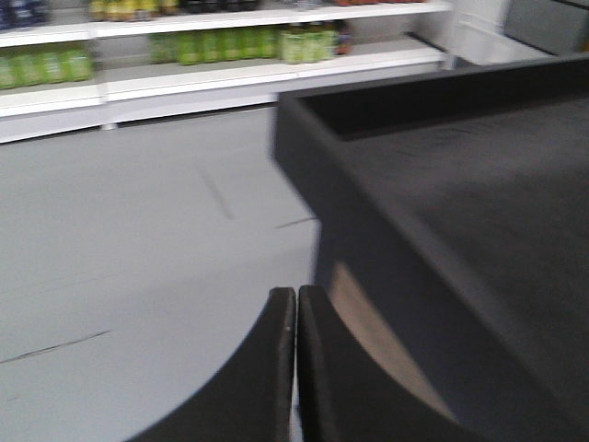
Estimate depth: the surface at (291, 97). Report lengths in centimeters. 62.3 centimeters
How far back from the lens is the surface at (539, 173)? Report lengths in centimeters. 63.7 centimeters
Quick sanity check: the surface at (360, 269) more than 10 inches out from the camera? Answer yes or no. Yes
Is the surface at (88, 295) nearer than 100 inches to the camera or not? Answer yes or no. Yes
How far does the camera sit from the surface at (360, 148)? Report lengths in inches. 26.0 inches
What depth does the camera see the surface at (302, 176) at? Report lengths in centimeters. 58.1 centimeters
